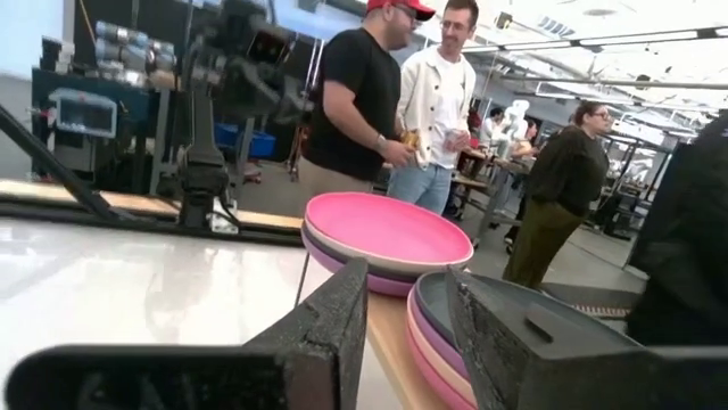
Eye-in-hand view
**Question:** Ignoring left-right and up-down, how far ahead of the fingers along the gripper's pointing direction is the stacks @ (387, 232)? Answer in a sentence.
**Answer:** The forward offset of the stacks @ (387, 232) from the gripper's fingertips along the tool axis is 12.7 in.

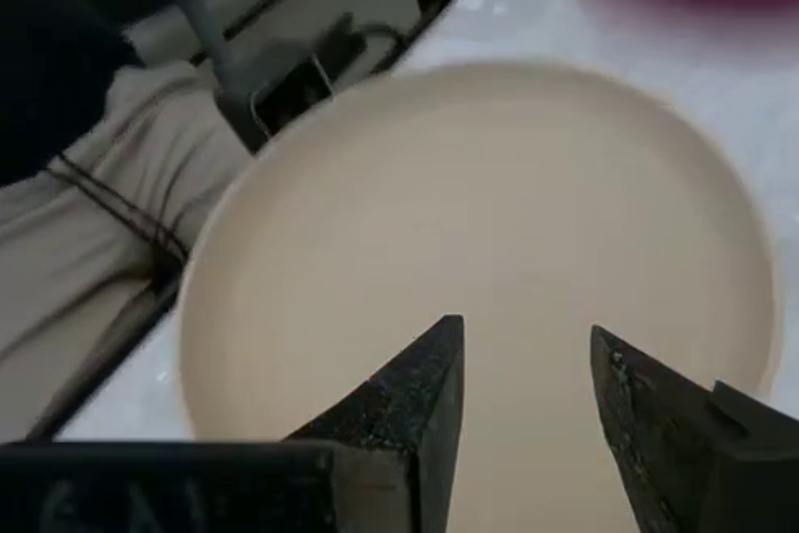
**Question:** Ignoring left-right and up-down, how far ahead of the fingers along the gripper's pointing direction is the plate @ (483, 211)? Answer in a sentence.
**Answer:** The forward offset of the plate @ (483, 211) from the gripper's fingertips along the tool axis is 4.9 in.

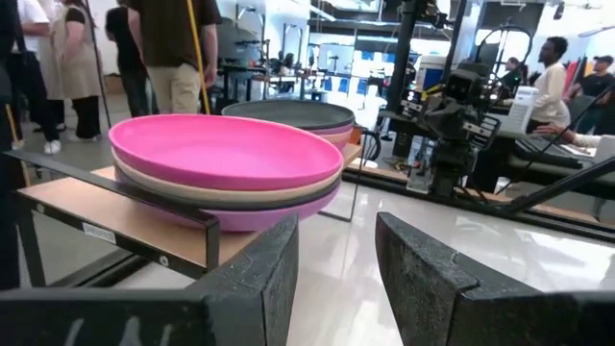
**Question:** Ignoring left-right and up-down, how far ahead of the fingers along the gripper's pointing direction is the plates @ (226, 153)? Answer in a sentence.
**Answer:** The forward offset of the plates @ (226, 153) from the gripper's fingertips along the tool axis is 9.4 in.

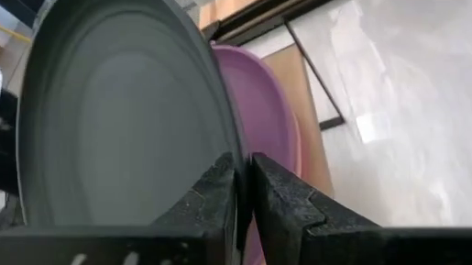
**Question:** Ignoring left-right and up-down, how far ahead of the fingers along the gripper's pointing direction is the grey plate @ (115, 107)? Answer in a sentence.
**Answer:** The forward offset of the grey plate @ (115, 107) from the gripper's fingertips along the tool axis is 3.0 in.

